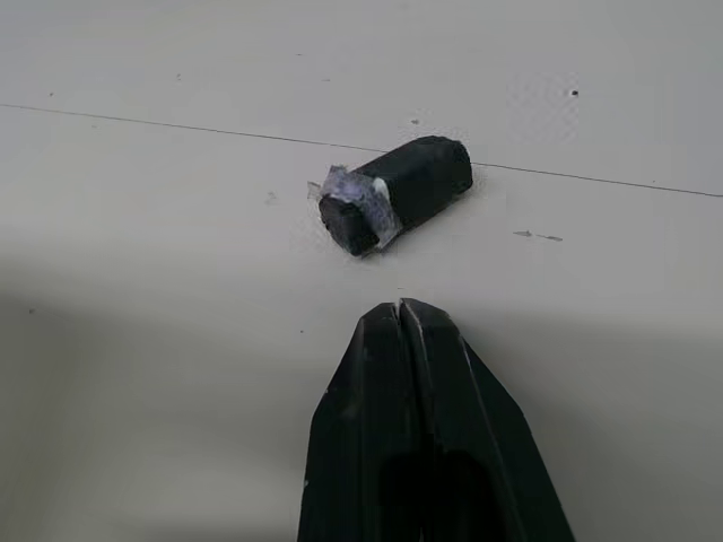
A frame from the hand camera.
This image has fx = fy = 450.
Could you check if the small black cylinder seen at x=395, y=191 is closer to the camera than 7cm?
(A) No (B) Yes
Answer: (A) No
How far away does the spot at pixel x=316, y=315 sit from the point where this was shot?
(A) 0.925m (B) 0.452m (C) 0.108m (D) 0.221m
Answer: (C) 0.108m
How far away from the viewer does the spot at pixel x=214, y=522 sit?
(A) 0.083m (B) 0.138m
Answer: (A) 0.083m
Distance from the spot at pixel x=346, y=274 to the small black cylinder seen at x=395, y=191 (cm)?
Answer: 2.4cm
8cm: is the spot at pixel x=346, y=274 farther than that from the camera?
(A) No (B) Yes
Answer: (B) Yes
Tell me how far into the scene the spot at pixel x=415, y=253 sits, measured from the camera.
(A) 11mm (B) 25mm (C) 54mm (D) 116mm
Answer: (D) 116mm
